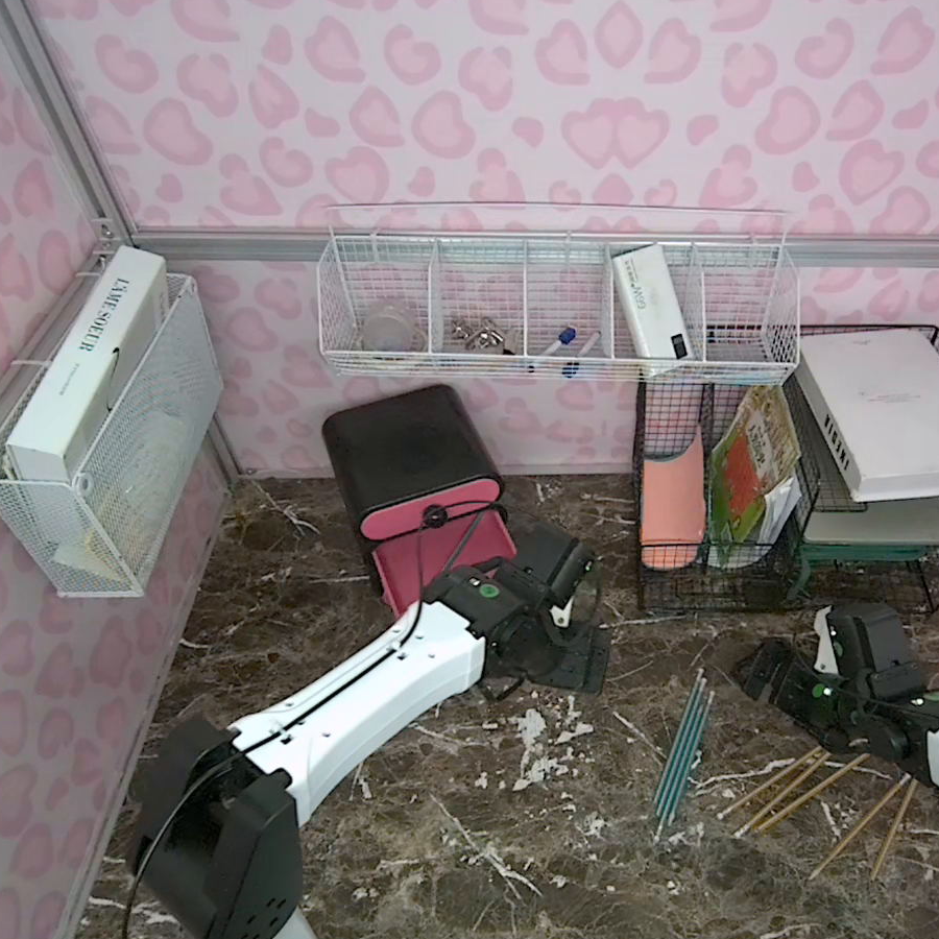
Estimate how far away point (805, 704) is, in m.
0.795
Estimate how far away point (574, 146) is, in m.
0.905
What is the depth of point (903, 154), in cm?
91.2
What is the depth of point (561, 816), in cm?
88.8
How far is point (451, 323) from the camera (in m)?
1.020
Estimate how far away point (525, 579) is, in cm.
65.9
